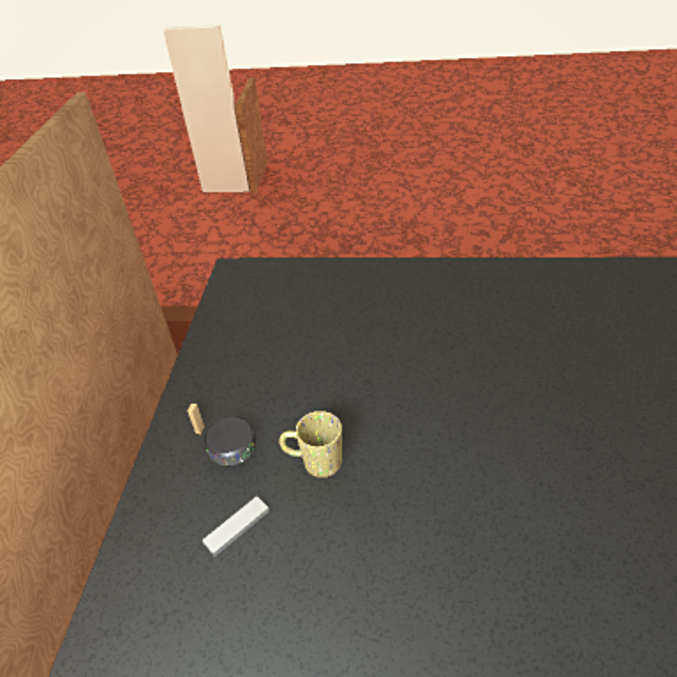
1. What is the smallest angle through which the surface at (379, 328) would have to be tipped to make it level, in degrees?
0°.
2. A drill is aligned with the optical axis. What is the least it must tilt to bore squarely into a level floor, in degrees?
47°.
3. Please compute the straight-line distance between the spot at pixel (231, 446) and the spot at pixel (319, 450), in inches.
6.6 in.
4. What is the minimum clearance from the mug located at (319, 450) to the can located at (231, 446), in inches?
2.2 in.
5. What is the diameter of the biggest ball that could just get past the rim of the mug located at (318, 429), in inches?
2.7 in.
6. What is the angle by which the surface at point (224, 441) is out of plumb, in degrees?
90°.
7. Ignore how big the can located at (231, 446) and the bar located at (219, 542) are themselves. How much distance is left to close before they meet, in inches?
3.1 in.
